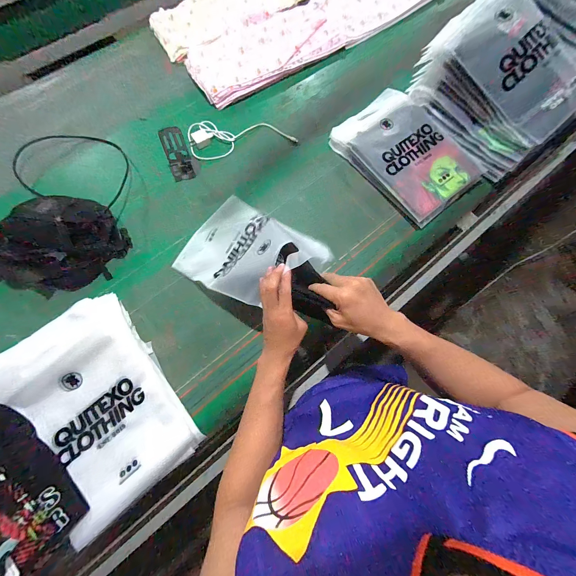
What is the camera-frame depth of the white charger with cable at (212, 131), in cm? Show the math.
Edges: (193, 158), (296, 137)
Real span across the line of sight ~ 30.5 cm
Apparent span = sqrt((296 - 193)**2 + (158 - 137)**2) = 105 px
Focal length ~ 250 px
Distance from the camera = focal length * real span / apparent span = 250 * 30.5 / 105 = 72.6 cm
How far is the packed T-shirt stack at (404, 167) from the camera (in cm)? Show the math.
Edges: (360, 111), (450, 203)
Real span across the line of sight ~ 35.4 cm
Apparent span = sqrt((450 - 360)**2 + (203 - 111)**2) = 129 px
Distance from the camera = focal length * real span / apparent span = 250 * 35.4 / 129 = 68.6 cm
